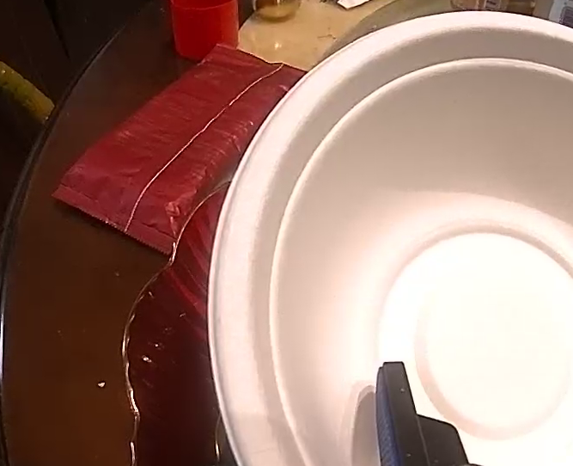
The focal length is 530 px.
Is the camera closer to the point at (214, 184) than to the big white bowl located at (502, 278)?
nope
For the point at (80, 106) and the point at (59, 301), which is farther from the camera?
point at (80, 106)
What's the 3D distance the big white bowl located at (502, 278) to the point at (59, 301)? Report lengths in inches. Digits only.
7.9
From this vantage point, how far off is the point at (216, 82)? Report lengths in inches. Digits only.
13.2
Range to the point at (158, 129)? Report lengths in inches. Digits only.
11.9
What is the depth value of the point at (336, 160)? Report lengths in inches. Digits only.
4.6
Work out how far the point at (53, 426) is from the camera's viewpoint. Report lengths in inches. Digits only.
7.9
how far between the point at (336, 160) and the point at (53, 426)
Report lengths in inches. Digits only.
6.7
